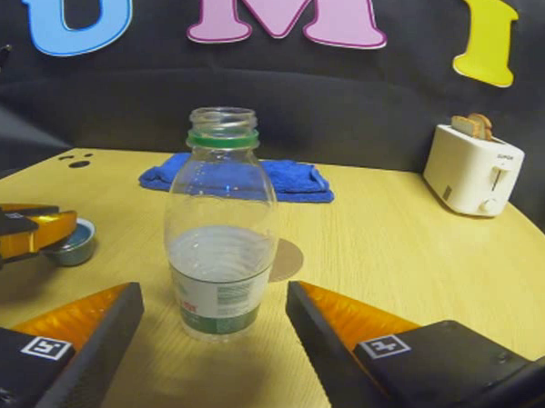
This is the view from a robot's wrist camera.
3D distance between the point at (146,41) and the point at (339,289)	642 millimeters.
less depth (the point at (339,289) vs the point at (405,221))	The point at (339,289).
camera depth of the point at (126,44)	499 millimeters.
